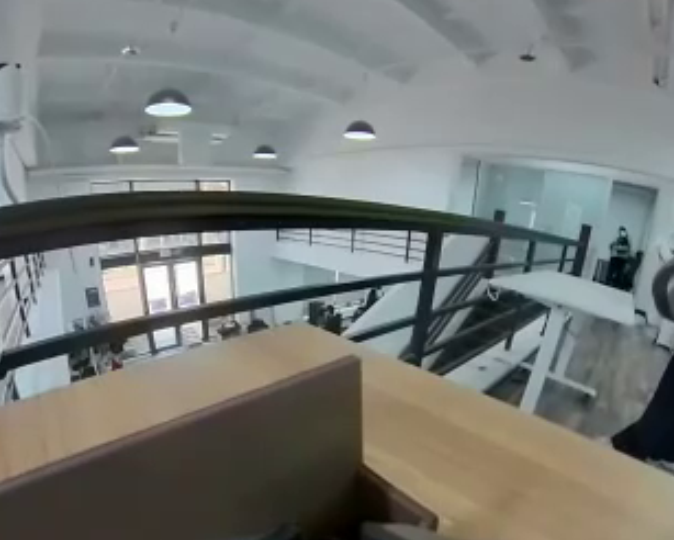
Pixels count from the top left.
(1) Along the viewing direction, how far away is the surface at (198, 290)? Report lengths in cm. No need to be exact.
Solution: about 678 cm
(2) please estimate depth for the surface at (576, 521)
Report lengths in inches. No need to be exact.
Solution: about 7 in
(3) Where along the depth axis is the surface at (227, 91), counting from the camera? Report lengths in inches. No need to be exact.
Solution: about 207 in
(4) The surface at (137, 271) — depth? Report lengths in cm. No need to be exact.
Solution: about 593 cm
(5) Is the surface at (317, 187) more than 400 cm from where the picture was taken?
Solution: yes
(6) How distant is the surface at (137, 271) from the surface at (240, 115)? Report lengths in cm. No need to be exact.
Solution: about 342 cm
